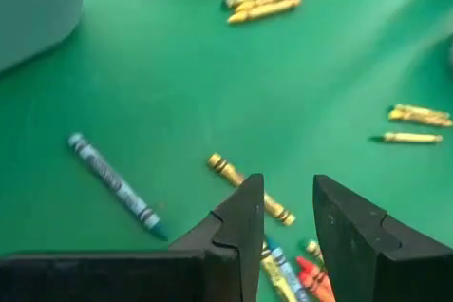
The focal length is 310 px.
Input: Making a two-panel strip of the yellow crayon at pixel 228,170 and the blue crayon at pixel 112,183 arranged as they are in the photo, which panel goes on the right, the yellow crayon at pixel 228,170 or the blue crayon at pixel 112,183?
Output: the yellow crayon
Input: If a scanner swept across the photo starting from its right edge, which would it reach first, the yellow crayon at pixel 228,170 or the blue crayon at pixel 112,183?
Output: the yellow crayon
